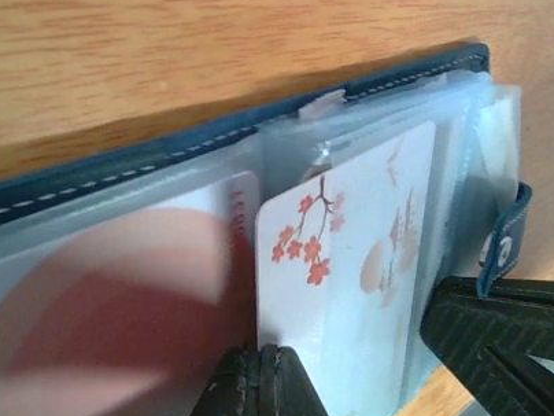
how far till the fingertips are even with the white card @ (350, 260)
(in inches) about 0.9 inches
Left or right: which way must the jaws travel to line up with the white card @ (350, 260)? right
